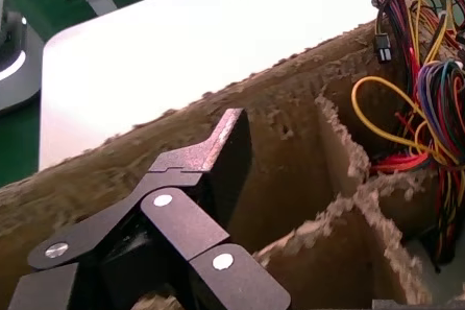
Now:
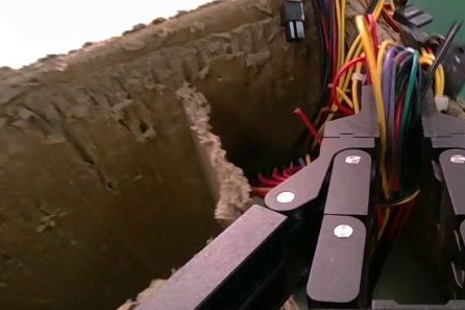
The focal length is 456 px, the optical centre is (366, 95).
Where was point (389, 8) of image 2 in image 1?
[452, 33]
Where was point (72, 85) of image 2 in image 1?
[245, 101]
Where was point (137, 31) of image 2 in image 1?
[281, 64]
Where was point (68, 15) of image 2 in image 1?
[207, 61]
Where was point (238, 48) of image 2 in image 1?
[345, 70]
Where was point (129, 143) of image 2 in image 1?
[276, 141]
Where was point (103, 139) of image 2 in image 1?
[262, 137]
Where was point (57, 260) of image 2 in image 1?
[231, 228]
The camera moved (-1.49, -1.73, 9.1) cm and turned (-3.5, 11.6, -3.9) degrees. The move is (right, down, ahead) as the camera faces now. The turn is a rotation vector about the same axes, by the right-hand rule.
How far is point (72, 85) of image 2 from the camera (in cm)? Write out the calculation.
Same point in image 1: (245, 101)
Lens distortion: small
Corrected for the turn = (245, 101) rotated by (3.5, -11.6, 3.9) degrees = (140, 60)
Parallax in x = 140 - 72 = 68 px
Pixels from centre = 140 - 366 = -226 px
Depth = (focal length * move right - pixels from centre * move ahead) / parallax = (456 * (-1.49) - (-226) * 9.1) / 68 = (-679.44 - (-2056.6)) / 68 = 1377.16 / 68 = 20.3 cm
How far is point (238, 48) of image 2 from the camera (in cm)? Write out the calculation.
Same point in image 1: (345, 70)
Lens distortion: small
Corrected for the turn = (345, 70) rotated by (3.5, -11.6, 3.9) degrees = (253, 36)
Parallax in x = 253 - 238 = 15 px
Pixels from centre = 253 - 366 = -113 px
Depth = (focal length * move right - pixels from centre * move ahead) / parallax = (456 * (-1.49) - (-113) * 9.1) / 15 = (-679.44 - (-1028.3)) / 15 = 348.86 / 15 = 23.3 cm
